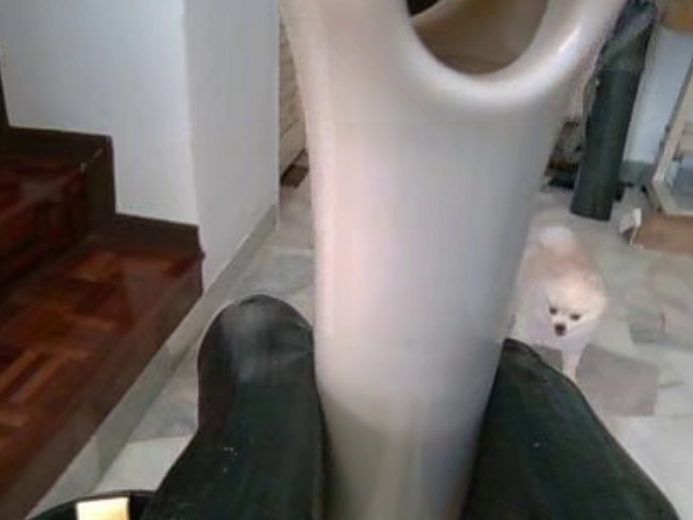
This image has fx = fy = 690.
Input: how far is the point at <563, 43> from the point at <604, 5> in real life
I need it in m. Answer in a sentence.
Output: The distance of the point at <604, 5> from the point at <563, 43> is about 0.005 m.
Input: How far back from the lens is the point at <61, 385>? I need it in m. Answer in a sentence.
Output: Seen from the camera, the point at <61, 385> lies at a depth of 1.014 m.
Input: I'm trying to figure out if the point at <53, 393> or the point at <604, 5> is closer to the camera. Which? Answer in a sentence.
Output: For the point at <53, 393> versus the point at <604, 5>, closer to the camera is the point at <604, 5>.
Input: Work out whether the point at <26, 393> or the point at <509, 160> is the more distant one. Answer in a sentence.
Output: Checking the point at <26, 393> against the point at <509, 160>, the farther from the camera turns out to be the point at <26, 393>.
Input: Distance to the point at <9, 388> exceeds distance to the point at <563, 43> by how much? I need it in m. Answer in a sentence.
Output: The difference in camera distance, the point at <9, 388> minus the point at <563, 43>, is 0.933 m.
